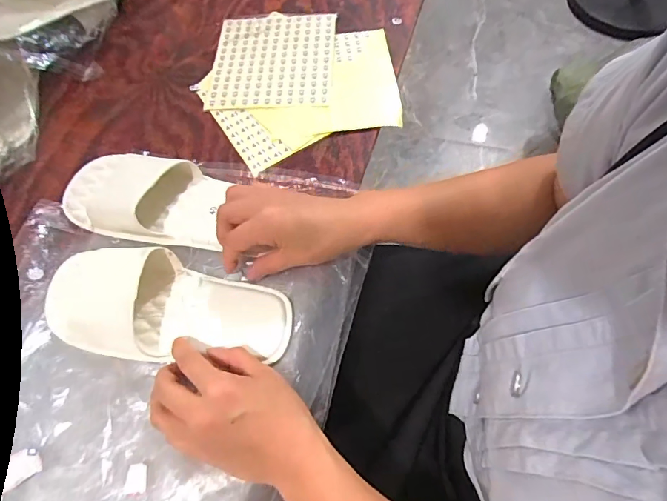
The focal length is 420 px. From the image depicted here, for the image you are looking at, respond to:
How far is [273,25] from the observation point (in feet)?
1.933

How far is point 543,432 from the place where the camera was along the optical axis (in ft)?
0.735

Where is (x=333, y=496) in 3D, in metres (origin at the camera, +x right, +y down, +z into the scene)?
(0.000, 0.175, 0.301)

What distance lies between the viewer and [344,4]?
1.985 ft

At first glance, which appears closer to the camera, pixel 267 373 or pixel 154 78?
pixel 267 373

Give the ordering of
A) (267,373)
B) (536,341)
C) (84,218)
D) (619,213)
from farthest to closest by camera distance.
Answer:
(84,218) > (267,373) > (536,341) > (619,213)

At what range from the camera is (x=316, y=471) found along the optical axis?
307 millimetres

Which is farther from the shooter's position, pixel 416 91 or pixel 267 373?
pixel 416 91

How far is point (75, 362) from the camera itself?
0.384 metres

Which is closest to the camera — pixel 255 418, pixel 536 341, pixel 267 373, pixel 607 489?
pixel 607 489

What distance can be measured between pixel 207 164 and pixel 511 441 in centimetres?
40.0

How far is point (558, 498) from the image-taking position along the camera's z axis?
0.204 metres

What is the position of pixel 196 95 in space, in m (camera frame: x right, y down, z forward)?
(-0.176, -0.199, 0.542)

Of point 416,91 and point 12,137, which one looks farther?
point 416,91

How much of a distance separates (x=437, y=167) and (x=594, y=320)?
1123mm

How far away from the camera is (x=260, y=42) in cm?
57.9

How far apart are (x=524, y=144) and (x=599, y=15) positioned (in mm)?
690

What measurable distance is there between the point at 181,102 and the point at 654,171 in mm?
506

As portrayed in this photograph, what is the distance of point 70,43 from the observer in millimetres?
546

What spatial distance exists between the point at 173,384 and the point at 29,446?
0.127 m

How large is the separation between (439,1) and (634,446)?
5.724 ft

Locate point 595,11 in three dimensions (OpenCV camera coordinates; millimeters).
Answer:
(971, -886, 1569)

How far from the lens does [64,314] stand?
390mm
